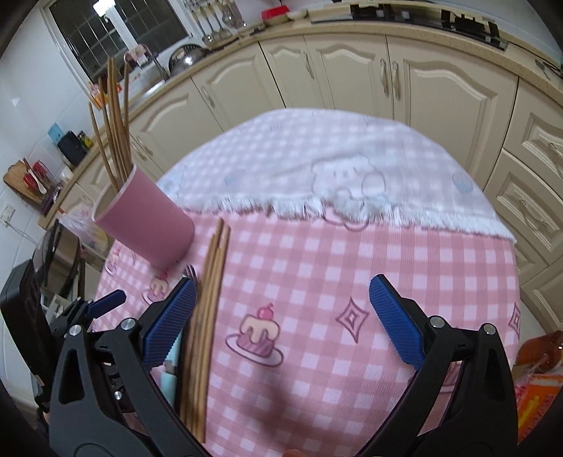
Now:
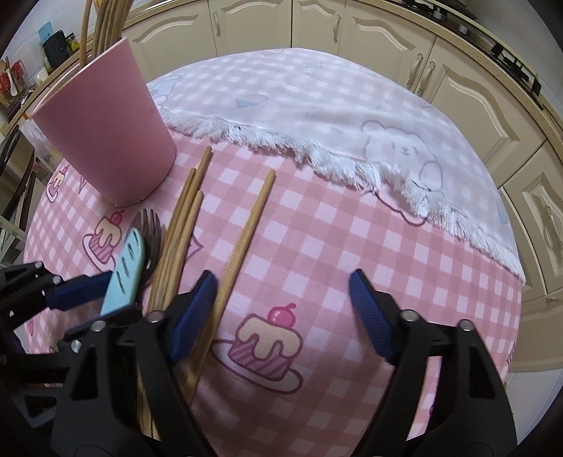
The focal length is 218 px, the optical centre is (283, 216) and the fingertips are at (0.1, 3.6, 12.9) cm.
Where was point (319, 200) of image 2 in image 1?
[282, 234]
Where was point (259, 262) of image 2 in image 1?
[249, 282]
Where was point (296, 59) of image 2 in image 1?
[263, 126]
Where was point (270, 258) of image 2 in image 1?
[255, 278]
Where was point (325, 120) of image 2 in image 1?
[284, 173]
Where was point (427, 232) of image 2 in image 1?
[370, 232]
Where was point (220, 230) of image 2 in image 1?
[226, 268]
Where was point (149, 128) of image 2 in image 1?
[170, 218]
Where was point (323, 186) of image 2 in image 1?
[284, 224]
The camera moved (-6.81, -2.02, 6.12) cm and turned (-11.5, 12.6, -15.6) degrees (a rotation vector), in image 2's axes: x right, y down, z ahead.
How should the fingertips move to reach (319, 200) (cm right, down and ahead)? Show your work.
Match in image 1: (282, 234)
Lens distortion: small
With the camera's turn undone = (282, 234) rotated by (11.5, -12.6, 15.6) degrees = (235, 183)
Parallax in x = 235 - 319 = -84 px
Pixels from centre = 235 - 283 = -48 px
Depth = (focal length · move right - pixels from centre · move ahead) / parallax = (218 · (-6.81) - (-48) · 6.12) / (-84) = (-1484.58 - (-293.76)) / (-84) = -1190.82 / (-84) = 14.2 cm
Right of the camera = (x - centre x) · depth / focal length = (319 - 283) · 14.2 / 218 = 2.3 cm
Down from the camera = (y - centre y) · depth / focal length = (200 - 216) · 14.2 / 218 = -1.0 cm
Offset = (right, down, depth) - fingertips = (2.3, -1.0, 14.2) - (0.1, 3.6, 12.9) = (2.2, -4.6, 1.3) cm
Is that point where the fingertips would close? no
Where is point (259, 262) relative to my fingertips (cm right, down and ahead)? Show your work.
Match in image 1: (249, 282)
Lens distortion: small
With the camera's turn undone = (249, 282) rotated by (11.5, -12.6, 15.6) degrees = (188, 221)
Parallax in x = 188 - 259 = -71 px
Pixels from centre = 188 - 283 = -95 px
Depth = (focal length · move right - pixels from centre · move ahead) / parallax = (218 · (-6.81) - (-95) · 6.12) / (-71) = (-1484.58 - (-581.4)) / (-71) = -903.18 / (-71) = 12.7 cm
Right of the camera = (x - centre x) · depth / focal length = (259 - 283) · 12.7 / 218 = -1.4 cm
Down from the camera = (y - centre y) · depth / focal length = (262 - 216) · 12.7 / 218 = 2.7 cm
Offset = (right, down, depth) - fingertips = (-1.4, 2.7, 12.7) - (0.1, 3.6, 12.9) = (-1.5, -0.9, -0.2) cm
Is that point where the fingertips would close? yes
